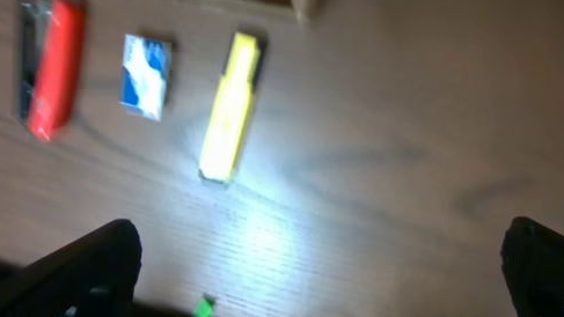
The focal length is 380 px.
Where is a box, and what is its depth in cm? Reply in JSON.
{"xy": [147, 53], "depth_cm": 26.9}
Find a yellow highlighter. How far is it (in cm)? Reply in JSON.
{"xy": [232, 107], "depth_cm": 27.7}
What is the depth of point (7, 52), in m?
0.290
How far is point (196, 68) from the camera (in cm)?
28.6
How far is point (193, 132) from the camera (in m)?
0.295
